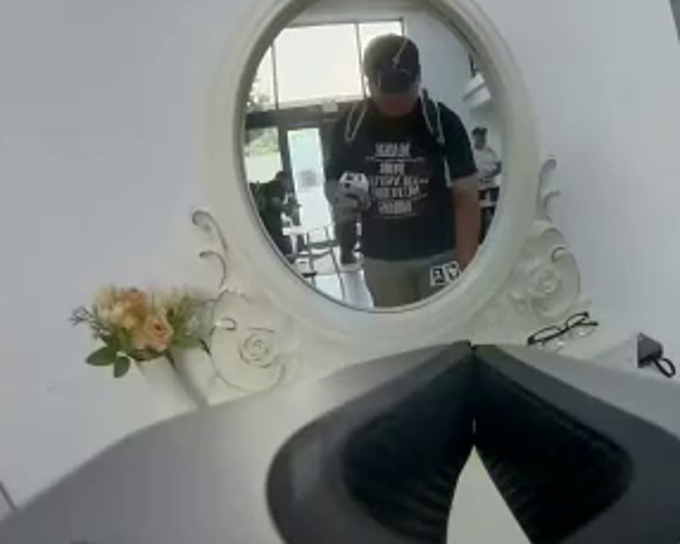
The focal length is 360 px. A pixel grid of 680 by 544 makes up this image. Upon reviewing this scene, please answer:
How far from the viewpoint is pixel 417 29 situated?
0.517 meters

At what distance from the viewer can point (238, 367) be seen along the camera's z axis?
620mm

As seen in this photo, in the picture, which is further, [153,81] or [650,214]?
[650,214]

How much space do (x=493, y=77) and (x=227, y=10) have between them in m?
0.467

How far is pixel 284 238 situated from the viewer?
59.9 centimetres

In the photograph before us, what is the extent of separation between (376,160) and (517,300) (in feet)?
1.160

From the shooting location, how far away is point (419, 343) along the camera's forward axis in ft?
1.993

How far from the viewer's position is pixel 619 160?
553 mm

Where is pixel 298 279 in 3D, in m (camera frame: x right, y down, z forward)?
(-0.066, 0.012, 0.607)

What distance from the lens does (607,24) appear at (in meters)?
0.489

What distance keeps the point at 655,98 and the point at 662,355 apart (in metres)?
0.577

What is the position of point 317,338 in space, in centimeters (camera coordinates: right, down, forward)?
(-3.7, 10.7, 61.4)

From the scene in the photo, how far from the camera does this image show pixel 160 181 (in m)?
0.553

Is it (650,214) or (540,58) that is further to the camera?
(650,214)

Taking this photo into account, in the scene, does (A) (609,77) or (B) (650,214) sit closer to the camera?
(A) (609,77)

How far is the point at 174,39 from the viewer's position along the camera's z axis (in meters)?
0.503

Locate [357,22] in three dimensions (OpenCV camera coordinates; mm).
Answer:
(6, -415, 520)

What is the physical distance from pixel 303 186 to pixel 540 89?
0.465m

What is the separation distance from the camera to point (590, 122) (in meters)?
0.535

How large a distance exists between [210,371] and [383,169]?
1.439 feet

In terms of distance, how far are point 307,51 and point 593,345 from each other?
69.5 cm
